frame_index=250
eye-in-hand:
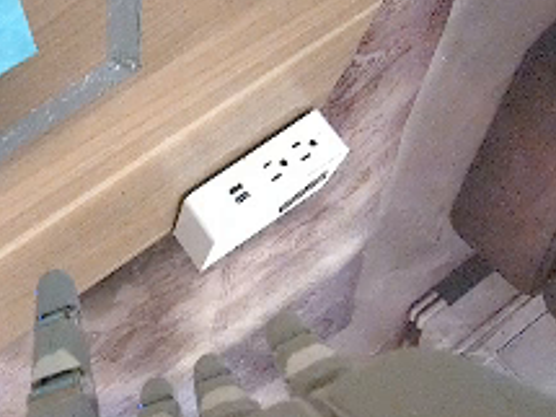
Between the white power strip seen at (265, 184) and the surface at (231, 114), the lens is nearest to the surface at (231, 114).
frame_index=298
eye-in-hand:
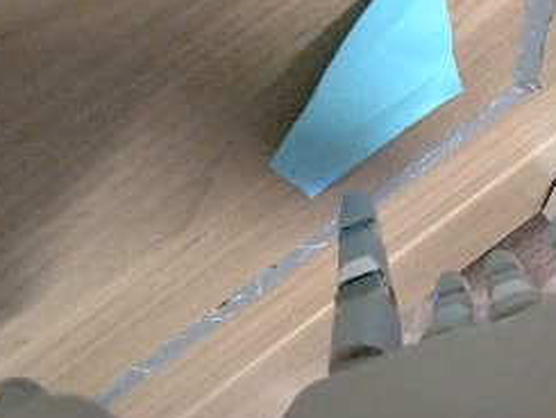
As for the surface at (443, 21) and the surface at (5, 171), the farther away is the surface at (443, 21).
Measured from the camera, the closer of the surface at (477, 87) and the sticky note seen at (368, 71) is the sticky note seen at (368, 71).
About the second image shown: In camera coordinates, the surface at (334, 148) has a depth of 0.193 meters.
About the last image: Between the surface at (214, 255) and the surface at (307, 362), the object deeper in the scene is the surface at (307, 362).
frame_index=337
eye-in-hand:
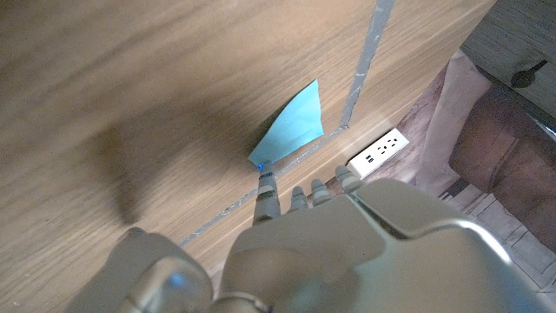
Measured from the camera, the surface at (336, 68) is 0.152 meters away.
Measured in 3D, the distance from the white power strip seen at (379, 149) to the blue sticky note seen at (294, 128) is 0.371 meters.
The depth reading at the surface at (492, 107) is 0.461 meters.
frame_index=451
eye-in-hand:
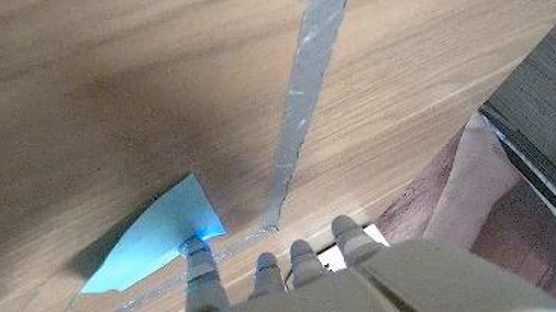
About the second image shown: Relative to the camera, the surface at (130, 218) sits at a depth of 0.172 meters.
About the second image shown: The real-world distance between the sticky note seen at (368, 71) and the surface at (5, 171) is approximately 0.102 meters.
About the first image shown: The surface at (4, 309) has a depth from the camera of 0.403 meters.
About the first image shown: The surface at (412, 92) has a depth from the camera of 0.649 meters.
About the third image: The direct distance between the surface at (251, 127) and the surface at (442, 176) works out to 0.568 meters.
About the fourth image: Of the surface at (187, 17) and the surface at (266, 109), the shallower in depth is the surface at (187, 17).
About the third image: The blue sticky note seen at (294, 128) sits 0.178 meters from the camera.
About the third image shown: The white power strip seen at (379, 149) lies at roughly 0.466 meters from the camera.
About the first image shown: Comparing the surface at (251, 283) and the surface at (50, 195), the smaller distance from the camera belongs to the surface at (50, 195).
